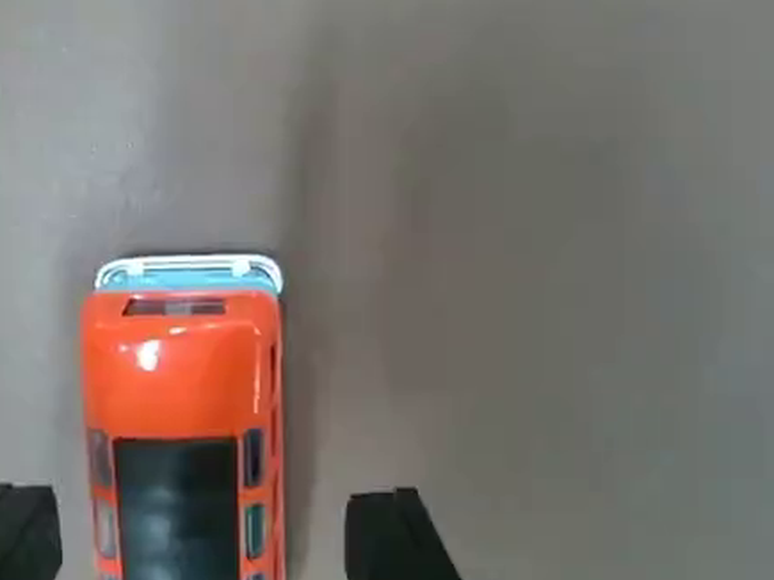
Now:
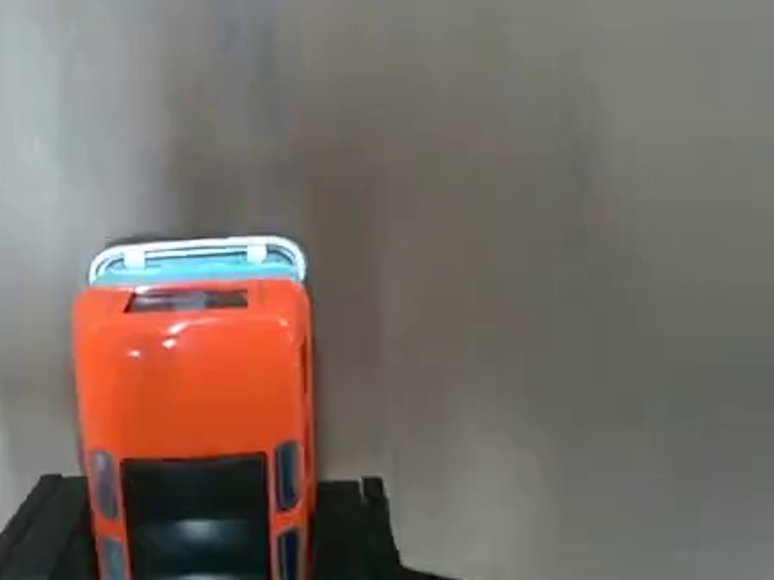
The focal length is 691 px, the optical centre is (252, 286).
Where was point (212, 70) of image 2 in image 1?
out of view
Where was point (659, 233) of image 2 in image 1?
out of view
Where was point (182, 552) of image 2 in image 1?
moved
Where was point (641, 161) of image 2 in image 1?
out of view
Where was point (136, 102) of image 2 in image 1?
out of view
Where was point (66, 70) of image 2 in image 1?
out of view
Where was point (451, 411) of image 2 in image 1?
out of view
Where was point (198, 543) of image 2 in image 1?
moved
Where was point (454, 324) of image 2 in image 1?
out of view
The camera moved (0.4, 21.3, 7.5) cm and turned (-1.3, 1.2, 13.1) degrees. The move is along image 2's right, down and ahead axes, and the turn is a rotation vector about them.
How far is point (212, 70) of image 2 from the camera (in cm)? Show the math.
Same point in image 1: out of view, so can't triangulate
Estimated depth ~ 16.2 cm
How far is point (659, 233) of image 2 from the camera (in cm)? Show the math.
Same point in image 1: out of view, so can't triangulate
Estimated depth ~ 17.9 cm
